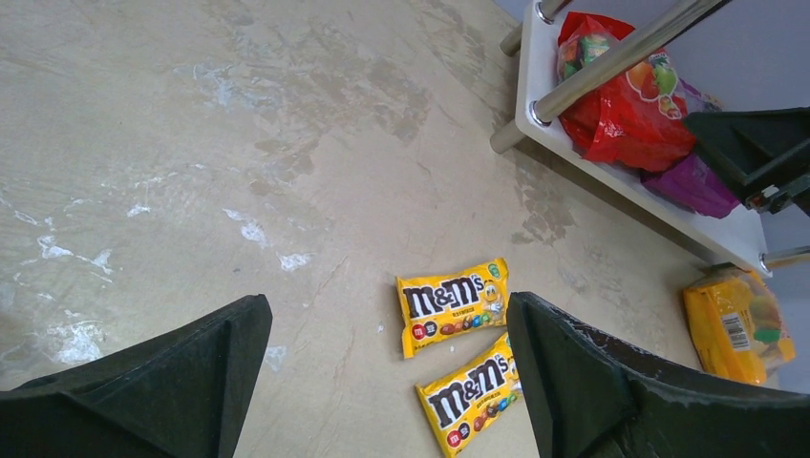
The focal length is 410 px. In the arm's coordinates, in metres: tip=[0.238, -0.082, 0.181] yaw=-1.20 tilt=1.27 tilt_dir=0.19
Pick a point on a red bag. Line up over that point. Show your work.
Red bag: at (623, 123)
Going straight down, the gripper lands at: (276, 349)
Error right in the image: about 0.267 m
Error up in the image: about 0.209 m
Image right, in the arm's axes = (cos(yaw), sin(yaw)) = (cos(-1.20), sin(-1.20)) = (0.362, -0.932)
Image up, in the arm's axes = (-sin(yaw), cos(yaw)) = (0.932, 0.362)
Move = error right * image right + error up * image up = 0.267 * (0.362, -0.932) + 0.209 * (0.932, 0.362) = (0.291, -0.173) m
Target = tip + move = (0.238, -0.082) + (0.291, -0.173) = (0.529, -0.255) m
Distance to move = sqrt(0.291^2 + (-0.173)^2) = 0.339 m
Lined up before moving (within 0.02 m)? 0.339 >= 0.02, so no
